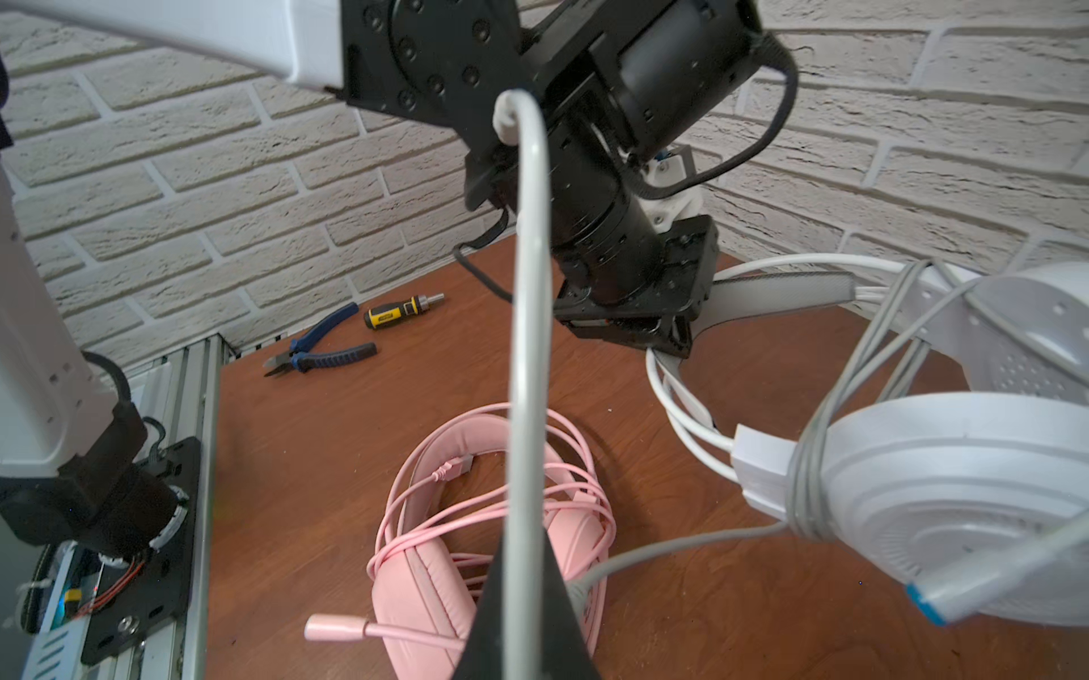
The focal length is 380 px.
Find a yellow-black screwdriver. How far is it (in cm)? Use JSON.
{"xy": [400, 312], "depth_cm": 55.4}
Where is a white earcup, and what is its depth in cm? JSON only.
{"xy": [943, 500], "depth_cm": 12.9}
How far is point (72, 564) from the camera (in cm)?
36.7
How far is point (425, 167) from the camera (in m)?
0.65
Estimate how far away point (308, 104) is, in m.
0.53
